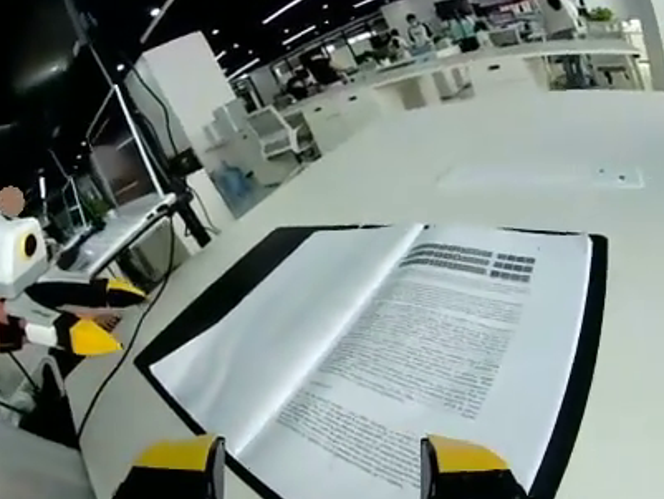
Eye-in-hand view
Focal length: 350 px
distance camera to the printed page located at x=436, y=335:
24.3 cm
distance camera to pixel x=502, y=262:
28.1 cm
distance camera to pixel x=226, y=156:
408.4 cm
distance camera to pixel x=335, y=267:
39.4 cm
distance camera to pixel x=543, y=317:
21.6 cm
